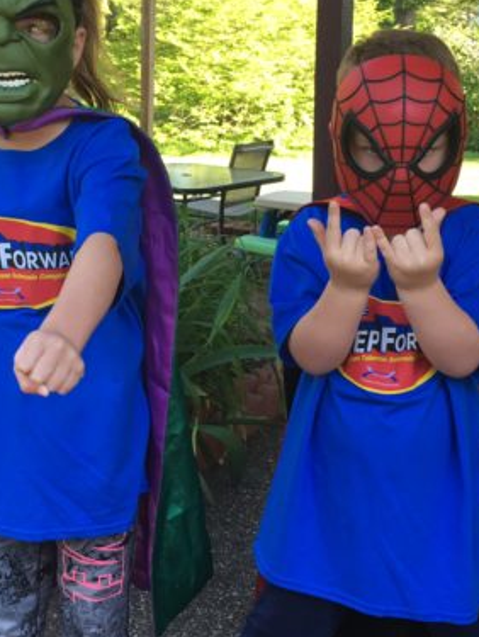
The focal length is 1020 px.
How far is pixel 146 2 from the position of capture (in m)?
9.55

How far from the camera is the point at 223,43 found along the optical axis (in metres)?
15.9

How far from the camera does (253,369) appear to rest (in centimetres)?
375

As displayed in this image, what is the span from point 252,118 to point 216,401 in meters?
13.2

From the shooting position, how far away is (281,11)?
16.0 m

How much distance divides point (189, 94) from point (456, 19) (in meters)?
7.78

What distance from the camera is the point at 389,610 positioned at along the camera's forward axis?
5.53 feet

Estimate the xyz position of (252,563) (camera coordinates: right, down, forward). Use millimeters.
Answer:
(32, 660, 2811)

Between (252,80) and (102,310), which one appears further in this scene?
(252,80)

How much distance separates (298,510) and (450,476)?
0.84ft

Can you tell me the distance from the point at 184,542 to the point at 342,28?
2.04m

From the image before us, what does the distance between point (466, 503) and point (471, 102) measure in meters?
18.9

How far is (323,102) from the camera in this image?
11.2 ft

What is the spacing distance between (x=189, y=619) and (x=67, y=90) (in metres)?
1.42

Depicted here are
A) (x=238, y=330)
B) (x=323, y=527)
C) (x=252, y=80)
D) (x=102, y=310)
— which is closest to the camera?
(x=102, y=310)

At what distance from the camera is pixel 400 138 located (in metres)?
1.51

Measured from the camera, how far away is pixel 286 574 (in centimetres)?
174

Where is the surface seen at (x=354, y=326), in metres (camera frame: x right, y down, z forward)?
(0.17, 0.01, 1.57)

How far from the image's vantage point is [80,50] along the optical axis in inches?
64.9

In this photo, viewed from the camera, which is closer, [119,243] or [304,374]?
[119,243]

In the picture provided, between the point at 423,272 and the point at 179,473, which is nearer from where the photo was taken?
the point at 423,272

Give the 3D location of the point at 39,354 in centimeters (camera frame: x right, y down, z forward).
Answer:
(-24, 4, 121)

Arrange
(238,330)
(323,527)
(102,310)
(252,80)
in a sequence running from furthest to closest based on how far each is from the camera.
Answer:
(252,80) → (238,330) → (323,527) → (102,310)
